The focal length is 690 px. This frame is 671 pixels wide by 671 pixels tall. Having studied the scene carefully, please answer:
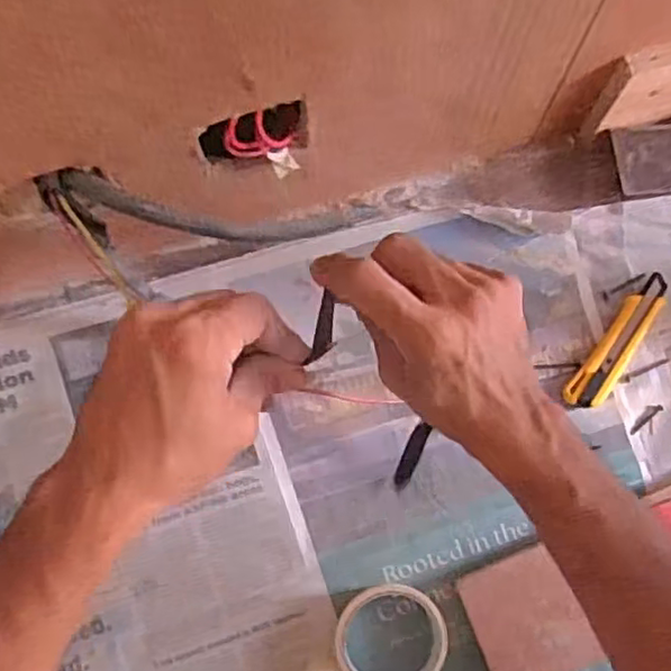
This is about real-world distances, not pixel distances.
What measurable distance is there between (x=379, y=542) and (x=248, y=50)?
364 millimetres

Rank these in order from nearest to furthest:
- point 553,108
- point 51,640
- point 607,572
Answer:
point 51,640
point 607,572
point 553,108

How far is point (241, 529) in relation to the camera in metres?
0.562

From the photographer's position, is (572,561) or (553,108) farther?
(553,108)

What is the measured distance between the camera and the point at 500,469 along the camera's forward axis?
1.237 feet

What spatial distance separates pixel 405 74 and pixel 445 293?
213 millimetres

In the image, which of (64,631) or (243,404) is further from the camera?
(243,404)

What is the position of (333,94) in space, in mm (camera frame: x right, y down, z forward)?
(4, -149, 504)

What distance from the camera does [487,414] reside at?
1.207ft

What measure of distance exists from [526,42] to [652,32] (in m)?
0.109

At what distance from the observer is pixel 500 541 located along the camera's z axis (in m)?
0.560

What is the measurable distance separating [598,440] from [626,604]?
0.853ft

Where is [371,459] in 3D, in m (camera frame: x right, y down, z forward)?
(0.034, 0.111, 0.585)

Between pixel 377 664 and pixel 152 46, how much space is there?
17.80 inches

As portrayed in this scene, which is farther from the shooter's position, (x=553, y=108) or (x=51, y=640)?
(x=553, y=108)

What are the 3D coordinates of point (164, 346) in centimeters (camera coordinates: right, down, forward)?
(-7.4, 1.0, 32.7)

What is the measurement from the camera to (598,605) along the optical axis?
0.358 metres

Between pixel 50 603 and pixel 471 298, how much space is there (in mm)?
242

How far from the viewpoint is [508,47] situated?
1.699ft

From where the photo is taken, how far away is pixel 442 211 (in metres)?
0.616

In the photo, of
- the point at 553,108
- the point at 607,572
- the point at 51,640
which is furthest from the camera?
the point at 553,108

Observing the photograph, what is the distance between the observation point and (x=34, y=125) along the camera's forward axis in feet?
1.505

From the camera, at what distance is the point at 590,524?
35.2 cm
